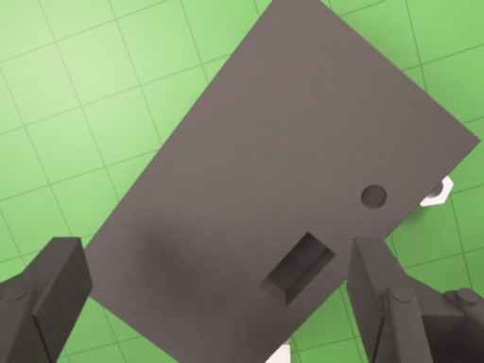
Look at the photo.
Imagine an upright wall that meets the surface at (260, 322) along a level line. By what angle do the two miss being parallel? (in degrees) 90
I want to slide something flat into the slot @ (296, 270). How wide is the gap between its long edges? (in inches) 0.5
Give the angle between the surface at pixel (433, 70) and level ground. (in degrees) 0
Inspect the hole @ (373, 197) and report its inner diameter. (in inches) 0.3
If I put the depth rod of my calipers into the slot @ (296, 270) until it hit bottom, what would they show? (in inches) 0.5
